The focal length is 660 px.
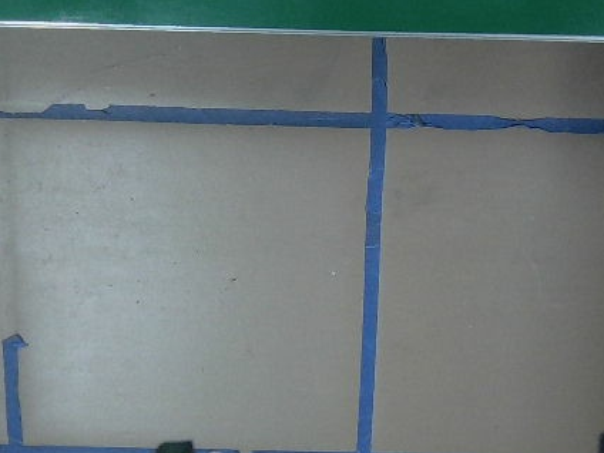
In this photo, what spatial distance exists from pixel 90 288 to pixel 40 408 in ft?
0.314

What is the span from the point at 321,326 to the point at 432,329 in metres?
0.077

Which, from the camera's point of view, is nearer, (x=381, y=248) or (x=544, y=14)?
(x=544, y=14)

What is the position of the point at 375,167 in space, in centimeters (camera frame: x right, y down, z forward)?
(4.9, -3.9, 43.5)

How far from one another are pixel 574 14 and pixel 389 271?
19.8cm

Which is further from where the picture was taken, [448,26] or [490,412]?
[490,412]

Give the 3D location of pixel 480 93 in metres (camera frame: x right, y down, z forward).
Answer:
(0.117, -0.087, 0.423)

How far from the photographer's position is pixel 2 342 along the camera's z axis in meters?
0.471

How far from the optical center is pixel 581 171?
0.428 meters

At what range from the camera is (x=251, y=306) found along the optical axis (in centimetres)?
45.7

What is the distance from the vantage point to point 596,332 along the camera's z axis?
448 millimetres

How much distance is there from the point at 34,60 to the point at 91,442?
0.871 feet

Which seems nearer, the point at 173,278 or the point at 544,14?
the point at 544,14

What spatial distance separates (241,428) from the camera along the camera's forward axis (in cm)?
47.4

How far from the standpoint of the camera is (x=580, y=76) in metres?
0.417

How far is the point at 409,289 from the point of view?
1.474 feet

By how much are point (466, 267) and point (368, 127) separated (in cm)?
11.6

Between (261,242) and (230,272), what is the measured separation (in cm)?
3.0

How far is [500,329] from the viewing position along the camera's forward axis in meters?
0.451

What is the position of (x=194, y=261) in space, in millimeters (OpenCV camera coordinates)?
(-72, 24, 453)

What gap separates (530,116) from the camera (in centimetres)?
42.4
